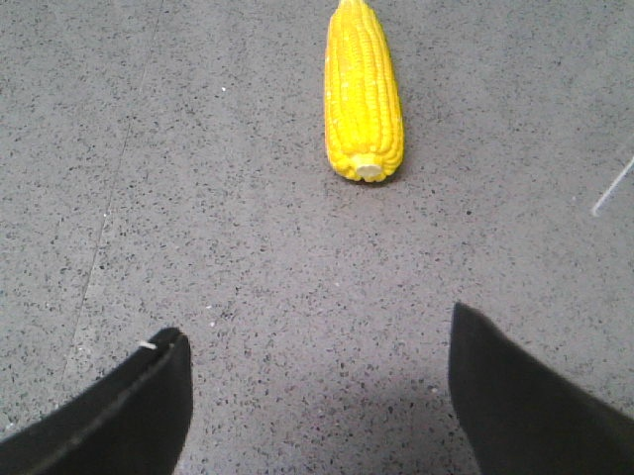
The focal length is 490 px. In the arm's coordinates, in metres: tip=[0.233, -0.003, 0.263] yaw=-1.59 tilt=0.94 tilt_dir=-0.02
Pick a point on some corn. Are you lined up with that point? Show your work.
Corn: pixel (362, 103)
Going straight down, the gripper lands at: (329, 459)
Gap right in the image ≈ 0.027 m
Gap up in the image ≈ 0.199 m
Image right, in the arm's axes = (cos(yaw), sin(yaw)) = (cos(-1.59), sin(-1.59)) = (-0.019, -1.000)
Image up, in the arm's axes = (-sin(yaw), cos(yaw)) = (1.000, -0.019)
Move = gap right × image right + gap up × image up = 0.027 × (-0.019, -1.000) + 0.199 × (1.000, -0.019) = (0.198, -0.031) m
New position = tip + move = (0.233, -0.003) + (0.198, -0.031) = (0.431, -0.034) m
Length of the move = √(0.198² + (-0.031)²) = 0.200 m
Lined up (within 0.02 m)? 0.200 ≥ 0.02, so no
